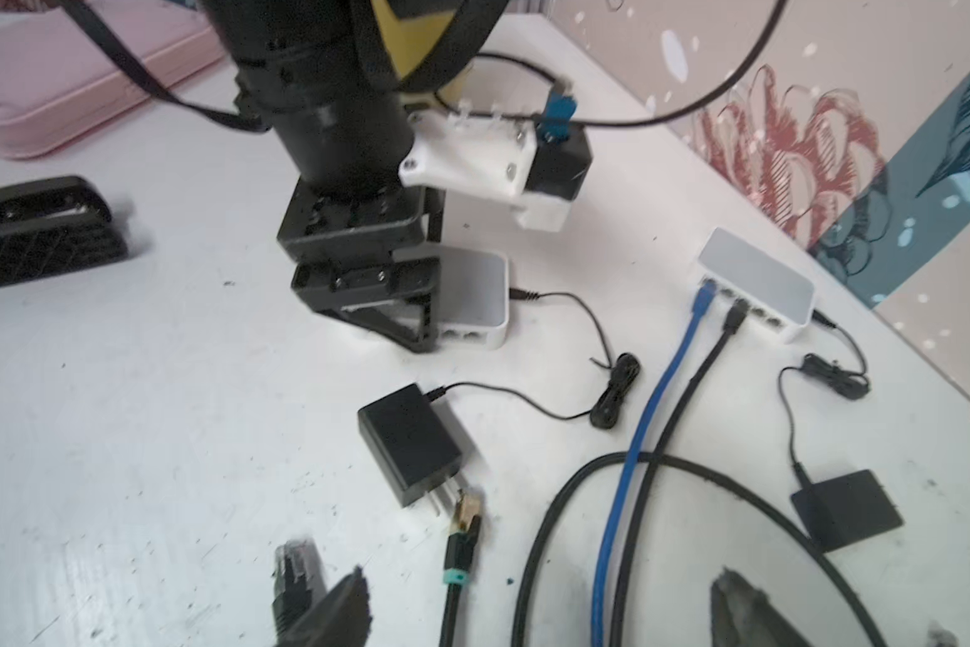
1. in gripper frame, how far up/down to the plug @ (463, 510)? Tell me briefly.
Move the gripper 3.1 inches down.
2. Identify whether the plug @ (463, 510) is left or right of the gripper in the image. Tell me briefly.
The plug @ (463, 510)? left.
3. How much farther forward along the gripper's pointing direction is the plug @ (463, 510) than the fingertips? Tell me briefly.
That'd be 3.9 inches.
